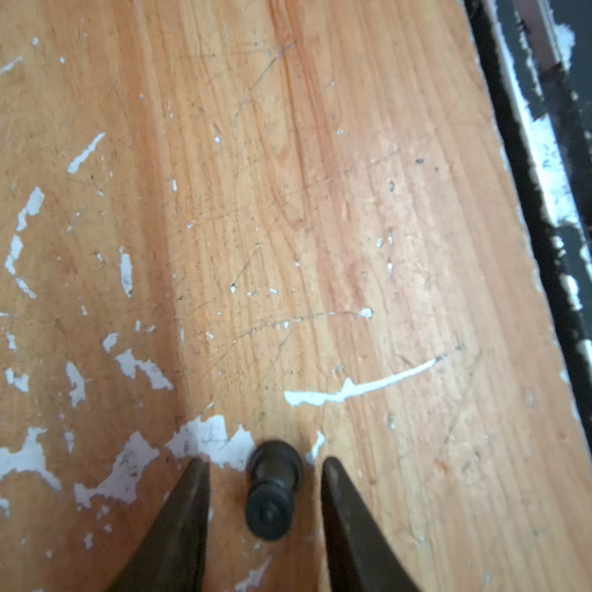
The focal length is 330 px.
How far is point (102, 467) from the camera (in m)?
0.113
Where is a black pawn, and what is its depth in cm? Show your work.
Position in the image: (278, 496)
Edges: (267, 540), (277, 440)
Span in pixels = √((277 - 267)² + (540 - 440)²) = 100 px
True span ≈ 2.7 cm
Depth = focal length · true span / span in pixels = 330 · 2.7 / 100 = 8.9 cm
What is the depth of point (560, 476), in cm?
10.2
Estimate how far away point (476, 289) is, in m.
0.110
